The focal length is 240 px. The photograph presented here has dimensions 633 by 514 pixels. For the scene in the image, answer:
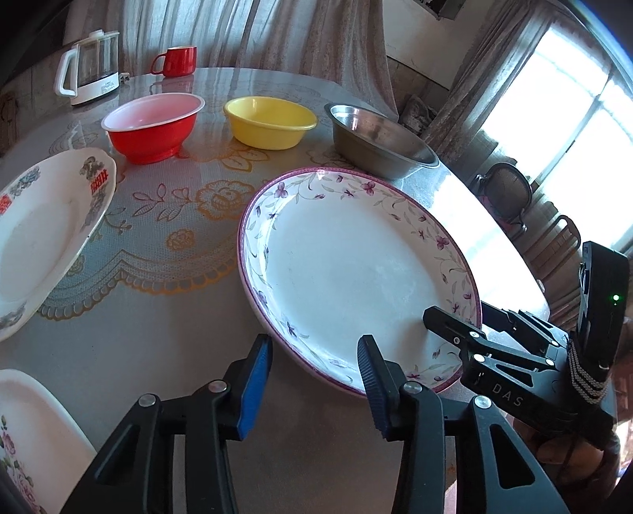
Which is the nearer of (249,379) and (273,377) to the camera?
(249,379)

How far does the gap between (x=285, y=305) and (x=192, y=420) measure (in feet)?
0.325

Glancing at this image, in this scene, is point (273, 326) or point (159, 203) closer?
point (273, 326)

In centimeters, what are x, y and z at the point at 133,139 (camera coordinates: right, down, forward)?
(-16.9, -12.8, 15.3)

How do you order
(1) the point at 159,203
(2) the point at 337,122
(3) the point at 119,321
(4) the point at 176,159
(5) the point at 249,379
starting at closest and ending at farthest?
(5) the point at 249,379, (3) the point at 119,321, (1) the point at 159,203, (4) the point at 176,159, (2) the point at 337,122

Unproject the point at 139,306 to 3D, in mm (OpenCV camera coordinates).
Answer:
(-109, 19, 123)

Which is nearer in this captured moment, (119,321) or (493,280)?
(119,321)

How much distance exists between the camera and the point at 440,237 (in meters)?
0.210

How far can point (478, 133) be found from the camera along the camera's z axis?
1570mm

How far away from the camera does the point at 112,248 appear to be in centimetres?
13.5

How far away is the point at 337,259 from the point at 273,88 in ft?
1.647

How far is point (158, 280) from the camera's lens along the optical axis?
0.448ft

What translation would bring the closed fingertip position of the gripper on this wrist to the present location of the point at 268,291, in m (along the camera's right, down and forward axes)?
(-0.028, -0.025, 0.017)

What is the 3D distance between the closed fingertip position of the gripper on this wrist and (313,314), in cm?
2.5

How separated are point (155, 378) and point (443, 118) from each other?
2572 mm

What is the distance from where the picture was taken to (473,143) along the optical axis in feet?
5.433

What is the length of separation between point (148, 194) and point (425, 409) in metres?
0.242

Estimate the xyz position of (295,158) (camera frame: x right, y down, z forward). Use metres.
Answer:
(-0.022, -0.138, 0.263)

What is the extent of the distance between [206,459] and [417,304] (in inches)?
7.16

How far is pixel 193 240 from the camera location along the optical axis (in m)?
0.161

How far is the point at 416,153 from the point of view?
0.993ft

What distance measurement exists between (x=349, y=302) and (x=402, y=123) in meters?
2.678

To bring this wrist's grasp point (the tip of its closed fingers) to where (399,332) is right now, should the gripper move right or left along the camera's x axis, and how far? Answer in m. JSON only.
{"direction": "right", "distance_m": 0.062}

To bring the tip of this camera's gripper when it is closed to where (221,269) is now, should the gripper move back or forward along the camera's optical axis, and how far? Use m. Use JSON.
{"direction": "forward", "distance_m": 0.026}

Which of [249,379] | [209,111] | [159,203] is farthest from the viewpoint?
[209,111]

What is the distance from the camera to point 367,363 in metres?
0.096

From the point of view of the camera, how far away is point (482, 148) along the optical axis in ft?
5.274
